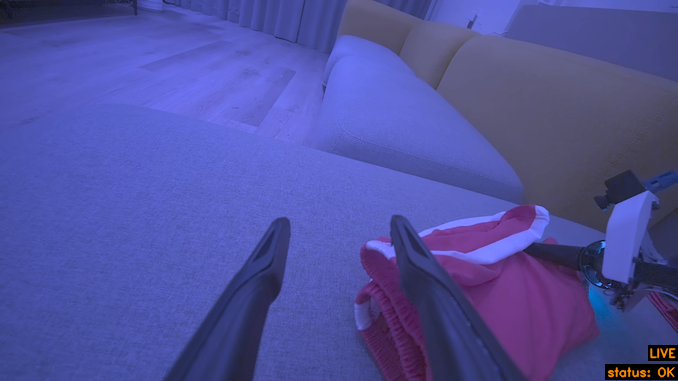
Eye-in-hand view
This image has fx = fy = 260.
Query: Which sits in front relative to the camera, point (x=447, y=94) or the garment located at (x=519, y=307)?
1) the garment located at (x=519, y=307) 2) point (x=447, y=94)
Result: 1) the garment located at (x=519, y=307)
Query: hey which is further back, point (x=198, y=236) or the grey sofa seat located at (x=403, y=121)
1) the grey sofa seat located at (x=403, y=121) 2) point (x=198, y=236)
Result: 1) the grey sofa seat located at (x=403, y=121)
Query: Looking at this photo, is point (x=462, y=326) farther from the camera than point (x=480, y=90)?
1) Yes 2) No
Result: 2) No
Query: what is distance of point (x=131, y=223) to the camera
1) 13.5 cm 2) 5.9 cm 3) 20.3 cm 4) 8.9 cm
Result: 3) 20.3 cm
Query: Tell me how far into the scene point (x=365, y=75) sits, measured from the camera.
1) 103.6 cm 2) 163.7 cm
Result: 1) 103.6 cm
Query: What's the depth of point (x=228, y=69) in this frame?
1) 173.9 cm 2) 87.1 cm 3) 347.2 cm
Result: 1) 173.9 cm
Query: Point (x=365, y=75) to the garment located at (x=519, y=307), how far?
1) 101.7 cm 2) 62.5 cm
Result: 1) 101.7 cm
